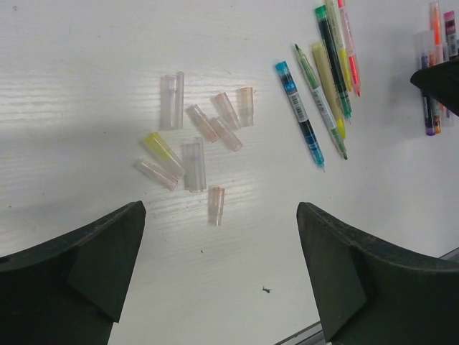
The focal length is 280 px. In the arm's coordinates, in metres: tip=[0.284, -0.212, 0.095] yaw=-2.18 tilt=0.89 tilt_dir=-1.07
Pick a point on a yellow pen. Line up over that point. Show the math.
Yellow pen: pixel (319, 53)
Spot straight below the gripper: (172, 186)
Error right in the picture ≈ 0.145 m
Error up in the picture ≈ 0.119 m
Picture right, in the arm's axes = (cos(yaw), sin(yaw)) = (cos(-2.18), sin(-2.18)) = (-0.572, -0.820)
Picture up, in the arm's axes = (-sin(yaw), cos(yaw)) = (0.820, -0.572)
Move = error right × picture right + error up × picture up = 0.145 × (-0.572, -0.820) + 0.119 × (0.820, -0.572) = (0.015, -0.187) m
New position = tip + move = (0.284, -0.212) + (0.015, -0.187) = (0.299, -0.399) m
Length of the move = √(0.015² + (-0.187)²) = 0.188 m
Lined up before moving (within 0.02 m)? 0.188 ≥ 0.02, so no
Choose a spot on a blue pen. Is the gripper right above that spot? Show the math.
Blue pen: pixel (282, 70)
Spot straight below the gripper: (172, 186)
Error right in the picture ≈ 0.102 m
Error up in the picture ≈ 0.100 m
Picture right, in the arm's axes = (cos(yaw), sin(yaw)) = (cos(-2.18), sin(-2.18)) = (-0.572, -0.820)
Picture up, in the arm's axes = (-sin(yaw), cos(yaw)) = (0.820, -0.572)
Move = error right × picture right + error up × picture up = 0.102 × (-0.572, -0.820) + 0.100 × (0.820, -0.572) = (0.024, -0.141) m
New position = tip + move = (0.284, -0.212) + (0.024, -0.141) = (0.308, -0.353) m
Length of the move = √(0.024² + (-0.141)²) = 0.143 m
Lined up (within 0.02 m)? 0.143 ≥ 0.02, so no
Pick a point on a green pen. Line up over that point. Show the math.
Green pen: pixel (316, 89)
Spot straight below the gripper: (172, 186)
Error right in the picture ≈ 0.144 m
Error up in the picture ≈ 0.086 m
Picture right, in the arm's axes = (cos(yaw), sin(yaw)) = (cos(-2.18), sin(-2.18)) = (-0.572, -0.820)
Picture up, in the arm's axes = (-sin(yaw), cos(yaw)) = (0.820, -0.572)
Move = error right × picture right + error up × picture up = 0.144 × (-0.572, -0.820) + 0.086 × (0.820, -0.572) = (-0.012, -0.167) m
New position = tip + move = (0.284, -0.212) + (-0.012, -0.167) = (0.272, -0.379) m
Length of the move = √((-0.012)² + (-0.167)²) = 0.167 m
Lined up before moving (within 0.02 m)? 0.167 ≥ 0.02, so no
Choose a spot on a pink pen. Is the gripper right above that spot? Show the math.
Pink pen: pixel (348, 47)
Spot straight below the gripper: (172, 186)
Error right in the picture ≈ 0.185 m
Error up in the picture ≈ 0.133 m
Picture right, in the arm's axes = (cos(yaw), sin(yaw)) = (cos(-2.18), sin(-2.18)) = (-0.572, -0.820)
Picture up, in the arm's axes = (-sin(yaw), cos(yaw)) = (0.820, -0.572)
Move = error right × picture right + error up × picture up = 0.185 × (-0.572, -0.820) + 0.133 × (0.820, -0.572) = (0.003, -0.228) m
New position = tip + move = (0.284, -0.212) + (0.003, -0.228) = (0.287, -0.440) m
Length of the move = √(0.003² + (-0.228)²) = 0.228 m
Lined up (within 0.02 m)? 0.228 ≥ 0.02, so no
